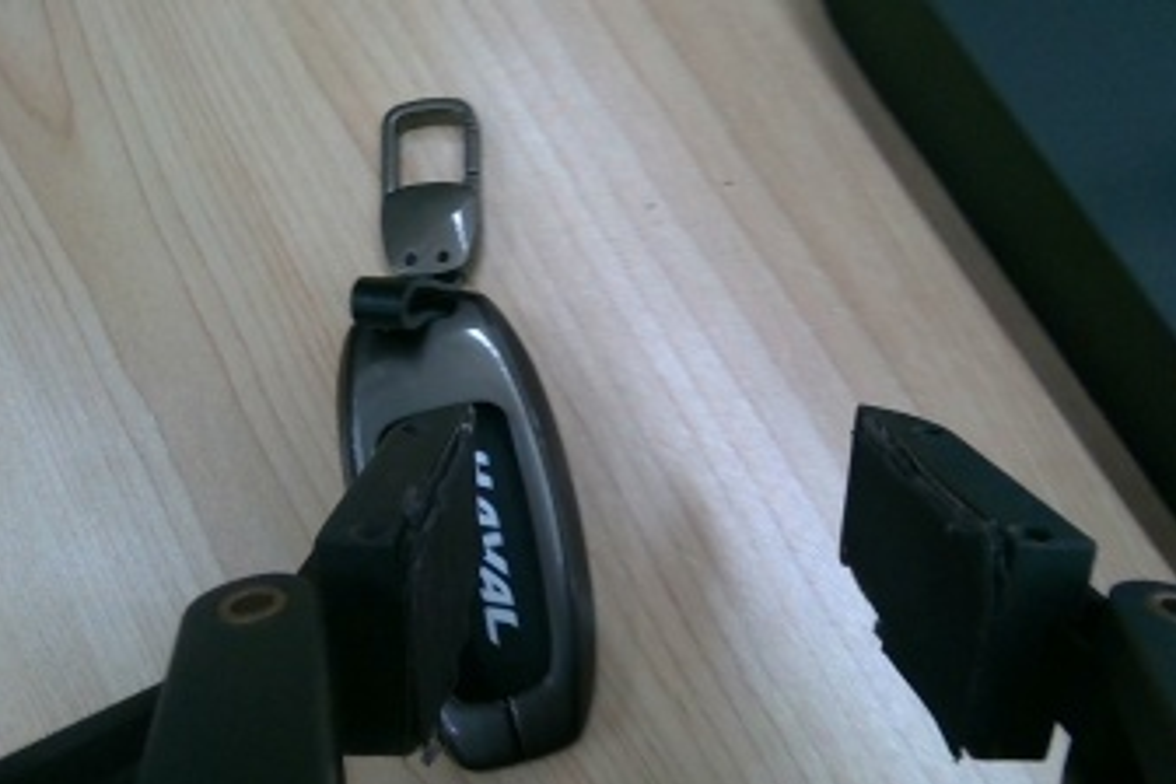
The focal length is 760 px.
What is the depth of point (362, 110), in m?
0.171
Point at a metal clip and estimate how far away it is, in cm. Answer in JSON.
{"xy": [432, 211], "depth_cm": 15.7}
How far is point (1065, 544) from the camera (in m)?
0.067
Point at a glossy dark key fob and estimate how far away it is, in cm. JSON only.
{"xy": [456, 362], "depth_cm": 14.2}
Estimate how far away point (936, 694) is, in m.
0.077
